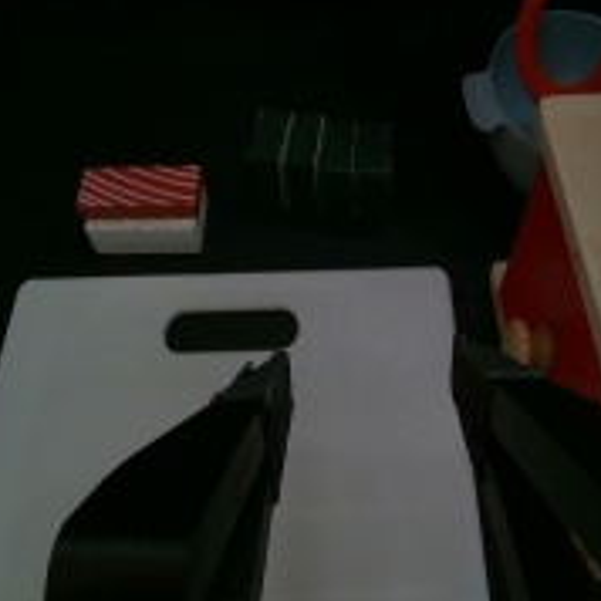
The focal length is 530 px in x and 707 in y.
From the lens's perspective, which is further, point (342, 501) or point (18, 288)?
point (18, 288)

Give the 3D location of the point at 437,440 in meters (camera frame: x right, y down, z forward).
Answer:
(0.071, 0.054, 0.268)

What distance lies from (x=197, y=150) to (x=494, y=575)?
27.0 centimetres

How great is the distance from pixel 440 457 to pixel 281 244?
0.445 ft

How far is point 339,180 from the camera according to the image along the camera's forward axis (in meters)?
0.310

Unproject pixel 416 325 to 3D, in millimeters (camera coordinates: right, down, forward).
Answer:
(67, 11, 298)

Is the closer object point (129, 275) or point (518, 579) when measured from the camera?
point (518, 579)

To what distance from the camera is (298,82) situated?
1.284ft

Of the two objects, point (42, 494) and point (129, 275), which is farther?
point (129, 275)

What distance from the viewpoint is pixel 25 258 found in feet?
1.121

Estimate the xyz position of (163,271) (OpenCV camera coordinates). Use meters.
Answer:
(-0.082, -0.013, 0.327)

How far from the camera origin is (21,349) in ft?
1.026

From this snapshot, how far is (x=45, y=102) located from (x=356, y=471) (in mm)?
309

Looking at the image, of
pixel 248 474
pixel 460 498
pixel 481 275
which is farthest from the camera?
pixel 481 275

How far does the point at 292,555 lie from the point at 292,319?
0.327 ft

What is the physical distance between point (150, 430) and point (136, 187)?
100 millimetres

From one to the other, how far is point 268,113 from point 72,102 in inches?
6.50

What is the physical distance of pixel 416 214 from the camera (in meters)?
0.331

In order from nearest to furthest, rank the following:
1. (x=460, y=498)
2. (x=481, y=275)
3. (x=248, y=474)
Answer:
(x=248, y=474), (x=460, y=498), (x=481, y=275)

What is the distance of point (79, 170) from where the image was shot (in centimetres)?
37.0

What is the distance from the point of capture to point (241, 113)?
38.2 cm

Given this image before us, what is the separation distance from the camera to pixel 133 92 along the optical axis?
0.400 m

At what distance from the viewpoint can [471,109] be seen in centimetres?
27.6
